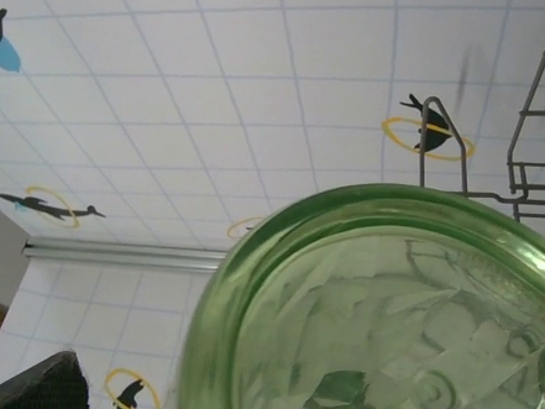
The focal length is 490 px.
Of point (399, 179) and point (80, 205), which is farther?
point (80, 205)

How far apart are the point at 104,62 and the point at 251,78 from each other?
15.1cm

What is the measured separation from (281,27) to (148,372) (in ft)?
1.971

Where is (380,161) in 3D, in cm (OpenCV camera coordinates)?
(12.6, -5.0, 55.8)

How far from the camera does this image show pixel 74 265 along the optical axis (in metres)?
0.918

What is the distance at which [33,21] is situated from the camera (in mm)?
471

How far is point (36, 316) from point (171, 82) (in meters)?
0.581

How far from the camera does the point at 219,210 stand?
28.73 inches

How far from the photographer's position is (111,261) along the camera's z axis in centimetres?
88.9

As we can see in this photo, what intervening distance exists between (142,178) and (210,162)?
0.395 ft

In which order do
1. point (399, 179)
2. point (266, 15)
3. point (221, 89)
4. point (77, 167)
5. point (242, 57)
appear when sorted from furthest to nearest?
point (77, 167), point (399, 179), point (221, 89), point (242, 57), point (266, 15)

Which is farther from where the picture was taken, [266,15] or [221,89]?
[221,89]

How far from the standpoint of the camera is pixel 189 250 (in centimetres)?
86.1

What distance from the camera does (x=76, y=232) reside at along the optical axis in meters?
0.885

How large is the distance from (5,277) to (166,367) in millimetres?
1712

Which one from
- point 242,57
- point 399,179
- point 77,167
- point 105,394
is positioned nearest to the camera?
point 242,57

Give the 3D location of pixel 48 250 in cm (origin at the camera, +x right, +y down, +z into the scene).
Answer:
(-41.0, 8.4, 91.8)

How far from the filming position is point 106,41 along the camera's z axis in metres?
0.476

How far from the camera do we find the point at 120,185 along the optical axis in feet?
2.339

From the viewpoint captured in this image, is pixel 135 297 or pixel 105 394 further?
pixel 135 297

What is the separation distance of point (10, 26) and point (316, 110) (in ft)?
1.016

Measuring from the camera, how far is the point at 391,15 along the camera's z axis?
1.277 ft

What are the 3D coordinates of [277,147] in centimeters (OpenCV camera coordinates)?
(0.7, -6.7, 57.2)
